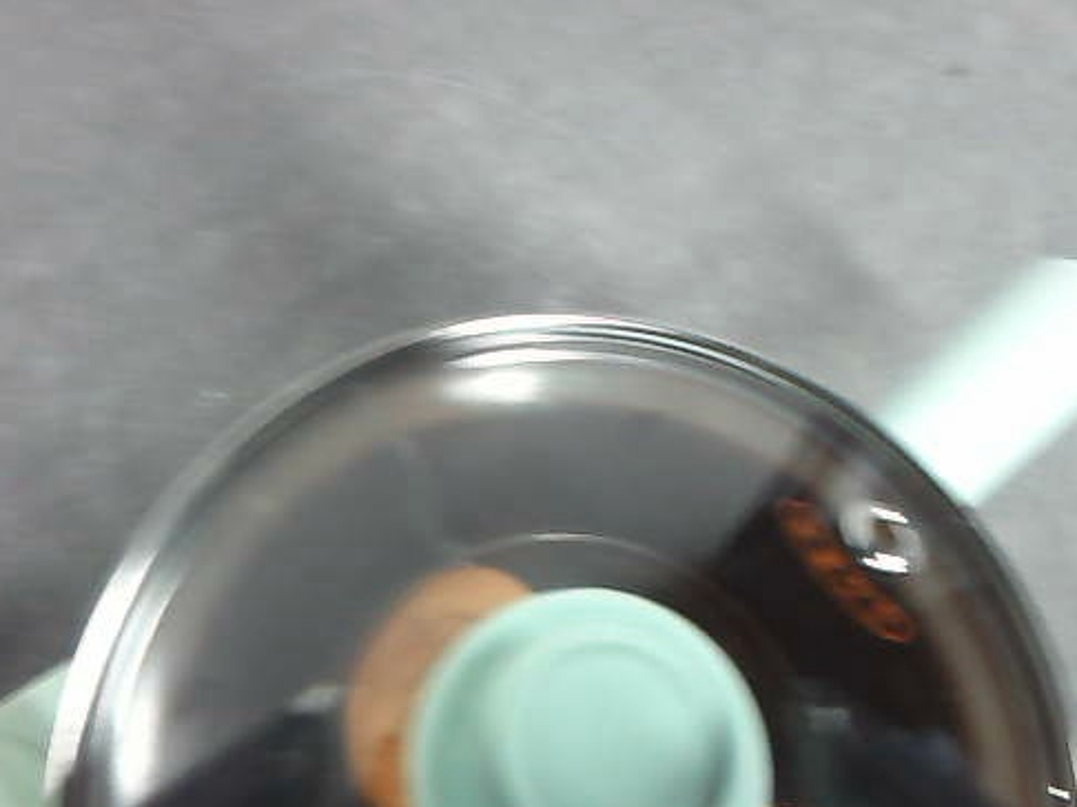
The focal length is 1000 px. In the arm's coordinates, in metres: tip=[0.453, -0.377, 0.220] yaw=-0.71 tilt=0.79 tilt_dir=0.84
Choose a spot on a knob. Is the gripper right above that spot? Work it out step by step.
Knob: pixel (592, 772)
Going straight down, the gripper lands at: (573, 719)
Gap right in the picture ≈ 0.002 m
Gap up in the picture ≈ -0.006 m
Picture right, in the arm's axes = (cos(yaw), sin(yaw)) = (cos(-0.71), sin(-0.71)) = (0.758, -0.652)
Picture up, in the arm's axes = (-sin(yaw), cos(yaw)) = (0.652, 0.758)
Move = gap right × picture right + gap up × picture up = 0.002 × (0.758, -0.652) + (-0.006) × (0.652, 0.758) = (-0.002, -0.006) m
Goal = tip + move = (0.453, -0.377) + (-0.002, -0.006) = (0.451, -0.383) m
Length of the move = √((-0.002)² + (-0.006)²) = 0.006 m
Lined up (within 0.02 m)? 0.006 < 0.02, so yes
